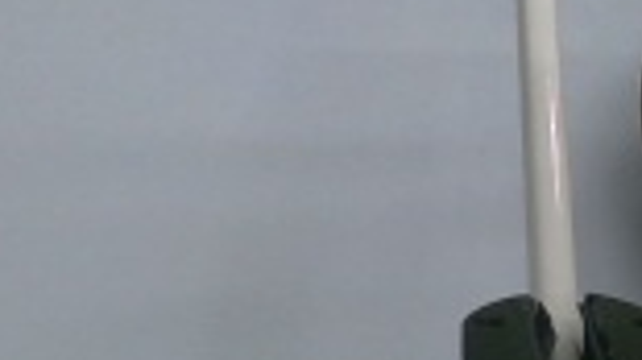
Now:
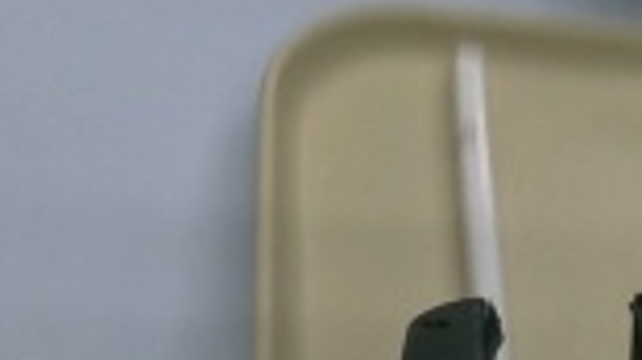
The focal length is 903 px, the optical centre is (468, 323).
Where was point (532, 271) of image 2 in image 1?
out of view
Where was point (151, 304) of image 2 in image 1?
out of view
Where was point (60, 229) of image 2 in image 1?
out of view
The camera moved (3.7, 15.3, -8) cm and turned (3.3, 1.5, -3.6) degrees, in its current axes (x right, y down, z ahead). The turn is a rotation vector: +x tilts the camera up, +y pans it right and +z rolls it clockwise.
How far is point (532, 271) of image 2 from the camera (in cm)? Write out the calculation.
In image 1: out of view, so can't triangulate
Depth ≈ 18.5 cm
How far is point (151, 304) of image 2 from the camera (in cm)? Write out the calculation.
In image 1: out of view, so can't triangulate
Depth ≈ 16.4 cm
